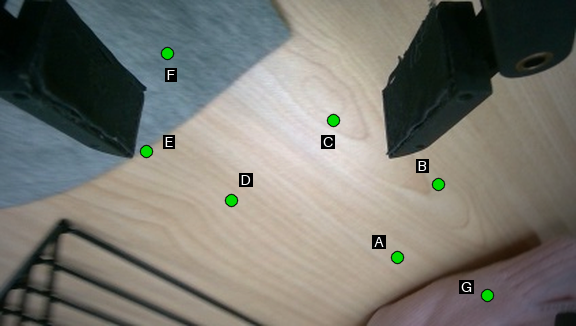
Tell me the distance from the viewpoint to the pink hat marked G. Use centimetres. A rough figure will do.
Around 19 centimetres

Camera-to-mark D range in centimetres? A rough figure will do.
Around 17 centimetres

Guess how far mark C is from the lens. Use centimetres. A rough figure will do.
Around 15 centimetres

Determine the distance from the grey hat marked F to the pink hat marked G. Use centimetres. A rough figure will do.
Around 23 centimetres

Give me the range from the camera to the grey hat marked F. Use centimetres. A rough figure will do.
Around 12 centimetres

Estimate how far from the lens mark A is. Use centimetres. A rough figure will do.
Around 20 centimetres

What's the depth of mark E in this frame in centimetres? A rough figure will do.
Around 15 centimetres

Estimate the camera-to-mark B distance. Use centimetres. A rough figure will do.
Around 17 centimetres

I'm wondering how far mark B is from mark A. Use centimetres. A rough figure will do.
Around 6 centimetres

